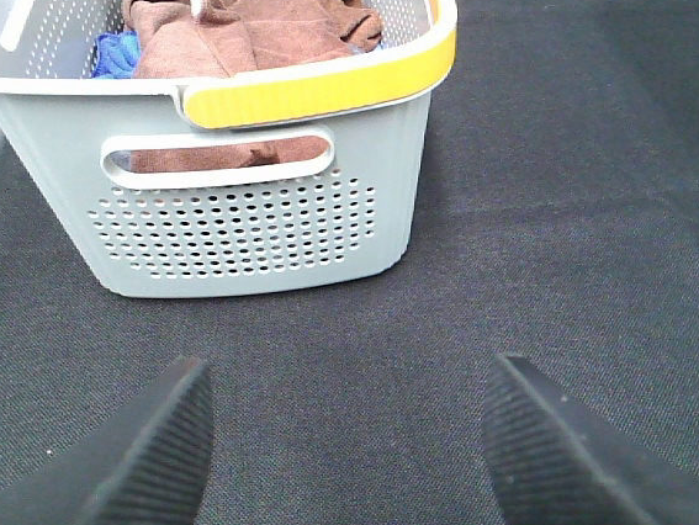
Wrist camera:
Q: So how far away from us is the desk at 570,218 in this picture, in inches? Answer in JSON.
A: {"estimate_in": 18.6}
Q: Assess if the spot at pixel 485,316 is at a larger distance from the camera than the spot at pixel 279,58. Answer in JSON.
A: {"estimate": false}
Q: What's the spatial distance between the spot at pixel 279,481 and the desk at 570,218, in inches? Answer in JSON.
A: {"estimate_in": 11.4}
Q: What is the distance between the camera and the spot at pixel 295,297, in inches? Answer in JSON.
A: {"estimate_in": 17.1}
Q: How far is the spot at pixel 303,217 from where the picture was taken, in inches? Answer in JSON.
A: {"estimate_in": 14.6}
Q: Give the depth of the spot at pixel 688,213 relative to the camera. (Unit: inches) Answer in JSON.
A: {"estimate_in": 18.6}
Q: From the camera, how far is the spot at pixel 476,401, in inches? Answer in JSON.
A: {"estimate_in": 15.0}
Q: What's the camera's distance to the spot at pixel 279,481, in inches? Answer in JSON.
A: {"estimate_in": 14.0}
